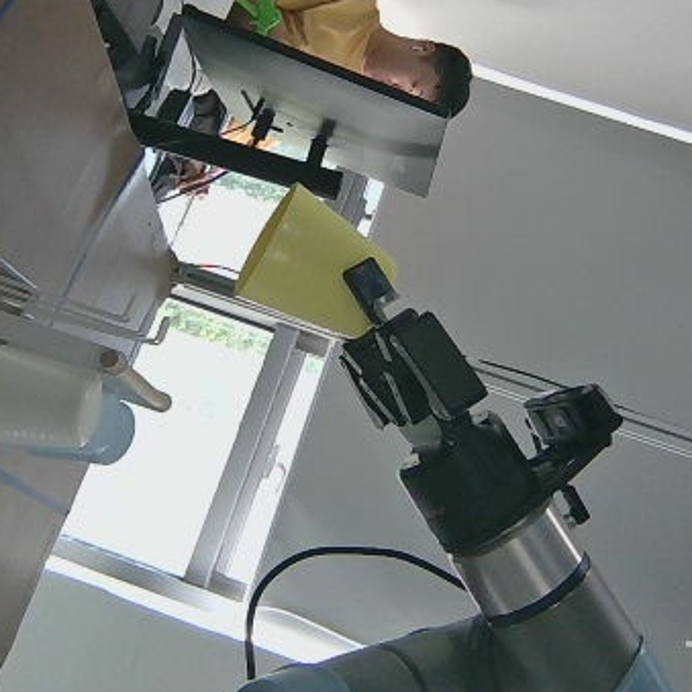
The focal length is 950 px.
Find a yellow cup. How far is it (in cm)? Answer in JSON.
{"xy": [305, 250], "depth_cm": 59.4}
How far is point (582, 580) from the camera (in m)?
0.569
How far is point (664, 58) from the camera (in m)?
2.632
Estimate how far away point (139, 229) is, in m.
1.259
